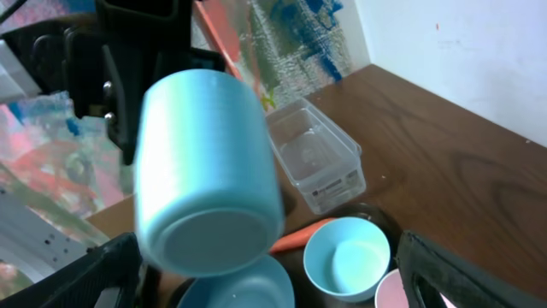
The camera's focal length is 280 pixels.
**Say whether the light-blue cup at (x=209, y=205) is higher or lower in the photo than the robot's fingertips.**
In the photo, the light-blue cup at (x=209, y=205) appears higher than the robot's fingertips.

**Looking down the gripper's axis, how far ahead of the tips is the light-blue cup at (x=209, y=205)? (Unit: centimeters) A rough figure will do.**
About 1 cm.

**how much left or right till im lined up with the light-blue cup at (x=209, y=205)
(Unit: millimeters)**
21 mm to the left, approximately.

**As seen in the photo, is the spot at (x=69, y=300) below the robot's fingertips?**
Yes.

